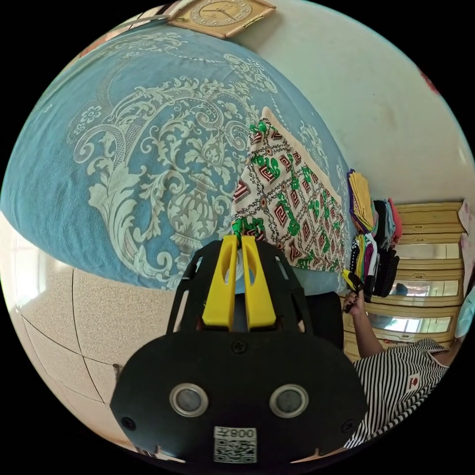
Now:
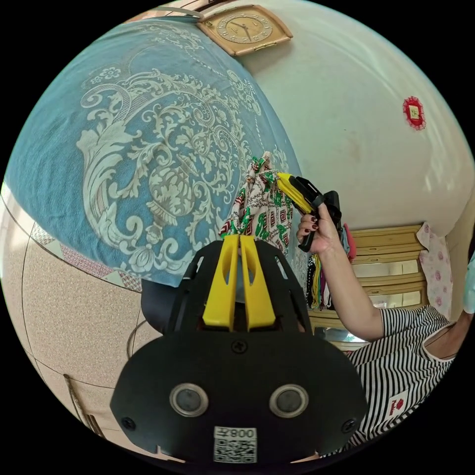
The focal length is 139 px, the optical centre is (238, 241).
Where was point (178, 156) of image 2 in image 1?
[191, 176]
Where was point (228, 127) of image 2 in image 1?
[242, 119]
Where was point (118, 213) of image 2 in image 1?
[148, 253]
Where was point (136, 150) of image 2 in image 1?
[147, 188]
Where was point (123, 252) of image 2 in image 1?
[160, 281]
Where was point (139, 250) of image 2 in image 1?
[173, 277]
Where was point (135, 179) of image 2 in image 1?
[154, 218]
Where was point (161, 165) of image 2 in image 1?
[175, 193]
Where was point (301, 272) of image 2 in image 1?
[343, 257]
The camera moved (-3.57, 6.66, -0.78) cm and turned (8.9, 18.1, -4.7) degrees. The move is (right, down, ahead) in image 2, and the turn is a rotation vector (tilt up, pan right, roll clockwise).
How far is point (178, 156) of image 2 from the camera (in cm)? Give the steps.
Same point in image 1: (191, 176)
Lens distortion: too large to triangulate
Depth by eye ≈ 21.8 cm
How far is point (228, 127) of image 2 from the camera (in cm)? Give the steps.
Same point in image 1: (242, 119)
Lens distortion: too large to triangulate
Depth by eye ≈ 35.4 cm
